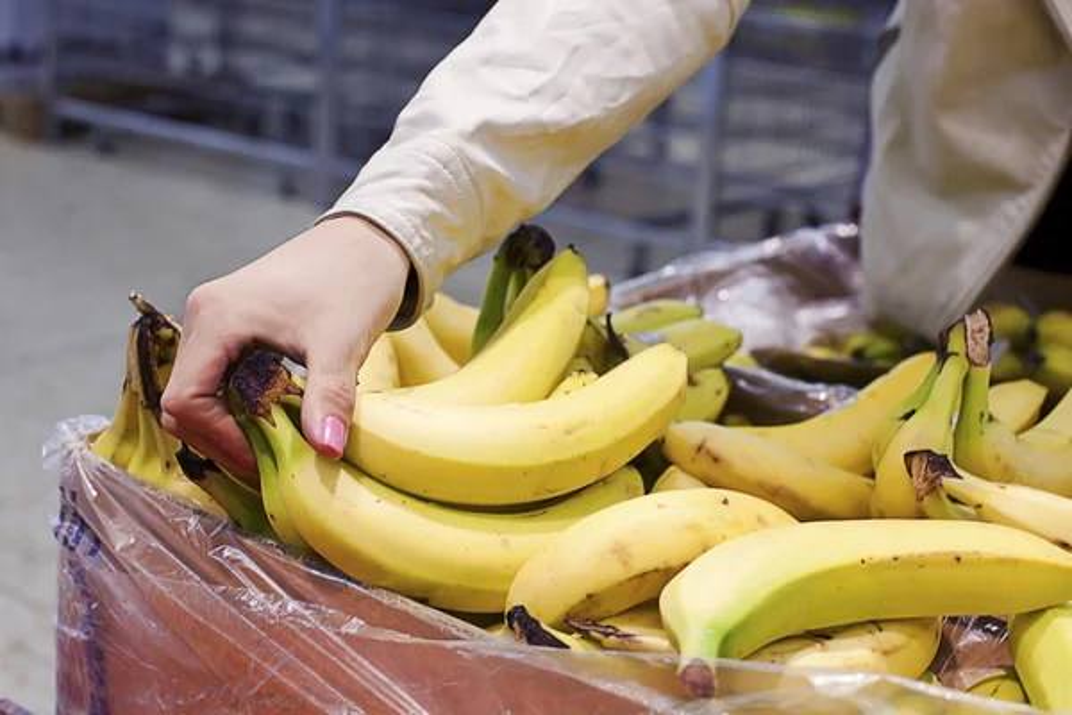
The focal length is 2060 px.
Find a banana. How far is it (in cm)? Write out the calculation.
Pixel: (418, 528)
Edges: (283, 499), (636, 496)
Size in pixels = sqrt((636 - 283)^2 + (499 - 496)^2) = 353 px
Real size: about 16.0 cm
Distance from the camera = focal length * real size / size in pixels = 2060 * 16.0 / 353 = 93.4 cm
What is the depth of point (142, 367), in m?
1.033
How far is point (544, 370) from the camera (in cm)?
104.5
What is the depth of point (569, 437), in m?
0.963
